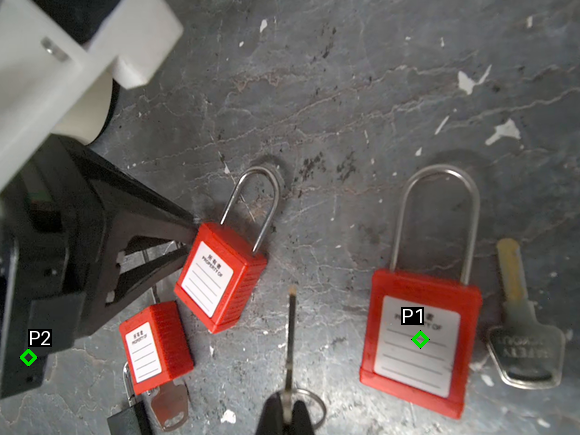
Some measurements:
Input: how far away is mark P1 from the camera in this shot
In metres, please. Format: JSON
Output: {"value_m": 0.117}
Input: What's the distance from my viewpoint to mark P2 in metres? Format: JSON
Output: {"value_m": 0.103}
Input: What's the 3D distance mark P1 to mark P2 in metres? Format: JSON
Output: {"value_m": 0.140}
